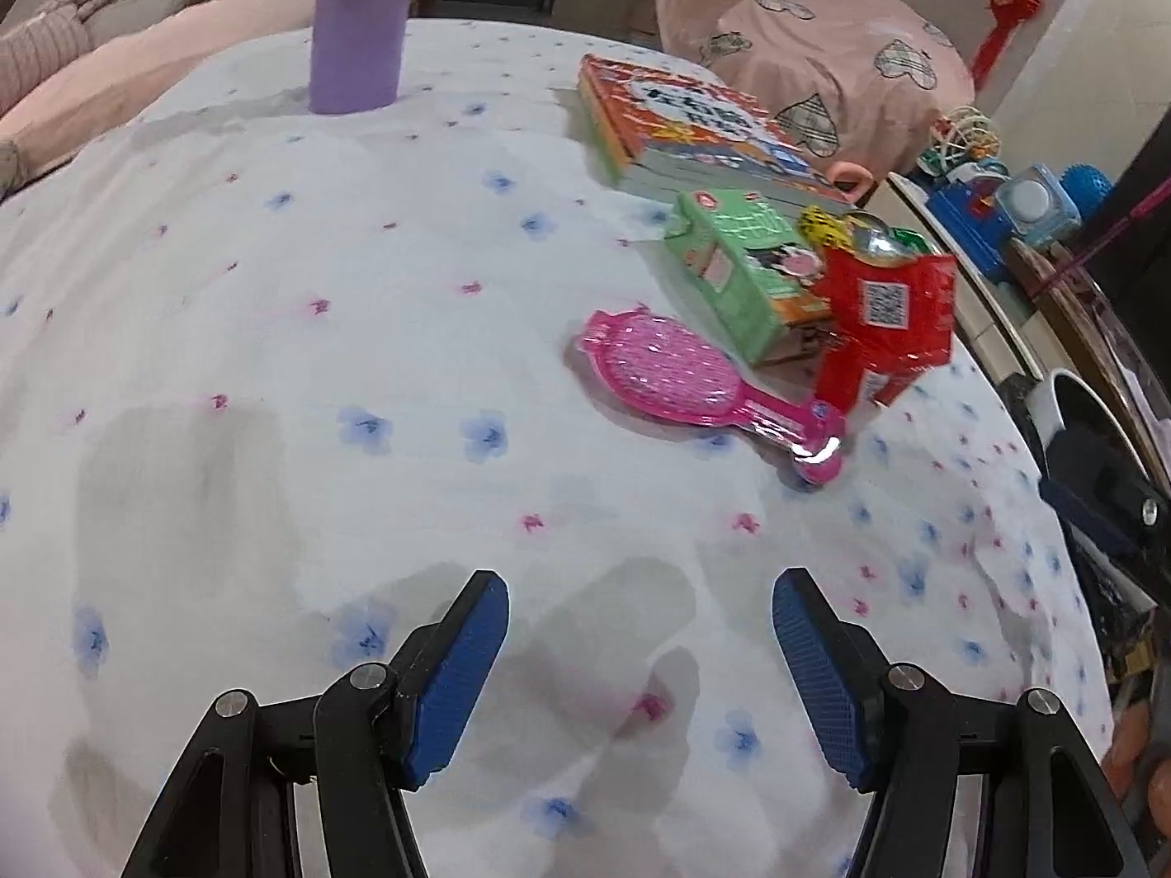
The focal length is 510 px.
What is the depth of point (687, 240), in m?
0.221
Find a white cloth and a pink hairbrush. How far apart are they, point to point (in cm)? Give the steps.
White cloth: pixel (639, 804), depth: about 10.8 cm
Pink hairbrush: pixel (653, 361), depth: about 17.6 cm
Difference across the image: about 12.2 cm
Depth difference = 17.6 - 10.8 = 6.8 cm
Straight-line distance = sqrt(difference across the image^2 + depth difference^2) = sqrt(12.2^2 + 6.8^2) = 14.0 cm
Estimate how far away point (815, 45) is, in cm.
107.3
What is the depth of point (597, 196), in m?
0.243
